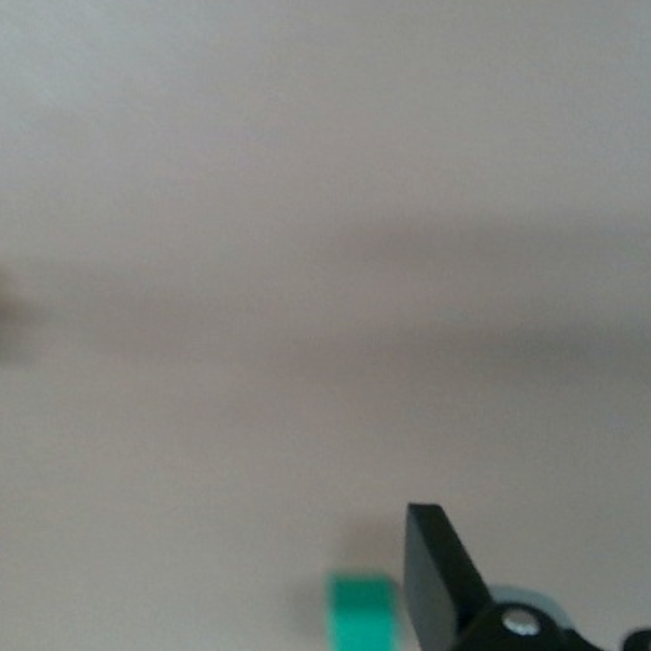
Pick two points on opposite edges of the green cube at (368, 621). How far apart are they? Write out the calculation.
Actual span ≈ 4.9 cm
Edge pixels: (330, 621), (395, 621)
Apparent span = 395 − 330 = 65 px
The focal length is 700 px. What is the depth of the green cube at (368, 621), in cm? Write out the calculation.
Depth = focal length × actual span ÷ apparent span = 700 × 4.9 ÷ 65 = 52.8 cm
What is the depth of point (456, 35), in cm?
47.4
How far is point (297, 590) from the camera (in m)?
0.582
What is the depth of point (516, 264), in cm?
50.4
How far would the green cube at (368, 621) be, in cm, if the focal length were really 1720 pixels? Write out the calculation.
Depth = focal length × actual span ÷ apparent span = 1720 × 4.9 ÷ 65 = 129.7 cm
